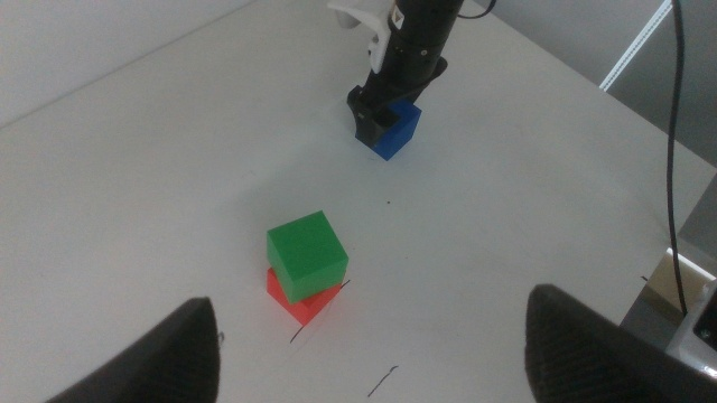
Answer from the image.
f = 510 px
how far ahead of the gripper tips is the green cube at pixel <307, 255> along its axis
Approx. 26.5 cm.
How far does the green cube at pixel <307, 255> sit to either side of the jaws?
Maybe 4.4 cm left.
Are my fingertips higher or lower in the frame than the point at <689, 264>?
The fingertips are lower in the frame.
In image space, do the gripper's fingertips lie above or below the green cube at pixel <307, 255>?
The gripper's fingertips appear below the green cube at pixel <307, 255> in the shot.
